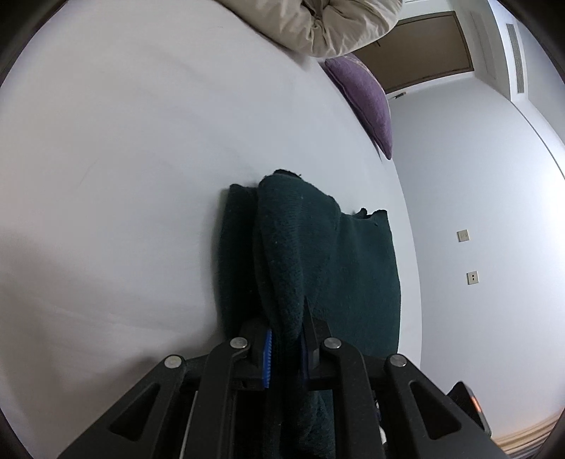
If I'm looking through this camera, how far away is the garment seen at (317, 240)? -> 5.5 in from the camera.
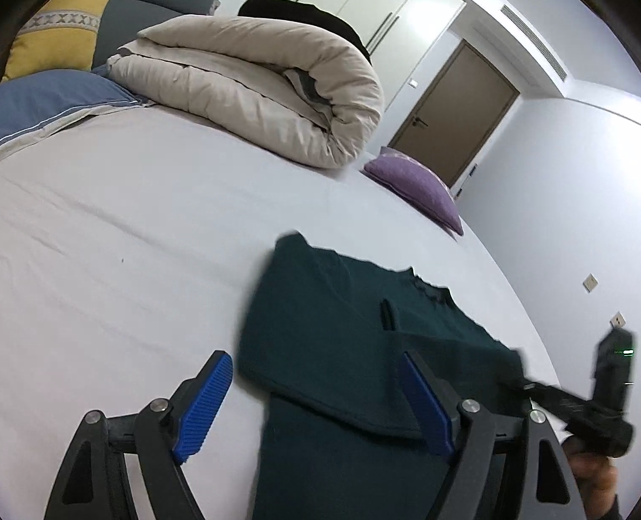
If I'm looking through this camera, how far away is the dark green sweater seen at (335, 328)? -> 9.0 in from the camera.
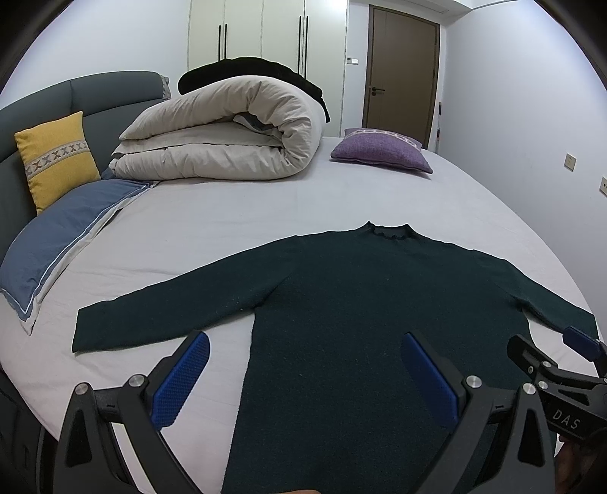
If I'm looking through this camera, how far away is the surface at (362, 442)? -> 6.1 in from the camera.
